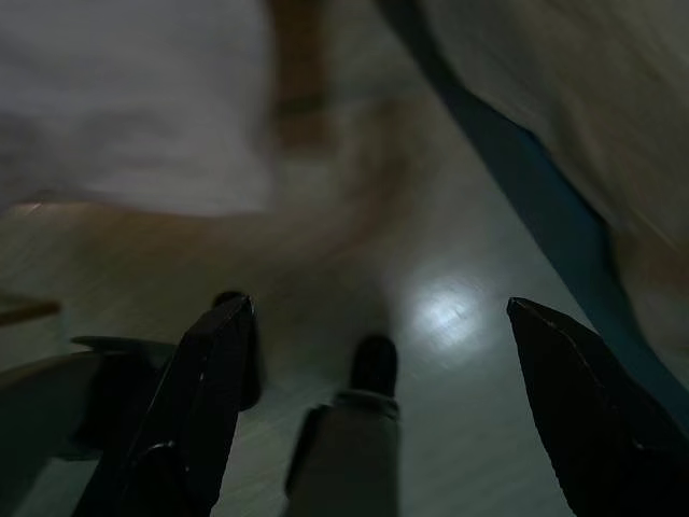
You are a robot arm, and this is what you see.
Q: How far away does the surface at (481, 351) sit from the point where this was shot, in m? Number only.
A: 0.63
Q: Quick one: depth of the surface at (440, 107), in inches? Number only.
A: 26
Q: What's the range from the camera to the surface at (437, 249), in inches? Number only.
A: 26
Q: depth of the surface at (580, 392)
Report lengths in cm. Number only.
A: 8
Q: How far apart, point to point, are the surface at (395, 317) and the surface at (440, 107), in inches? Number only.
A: 13
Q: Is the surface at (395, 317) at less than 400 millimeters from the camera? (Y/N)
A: N
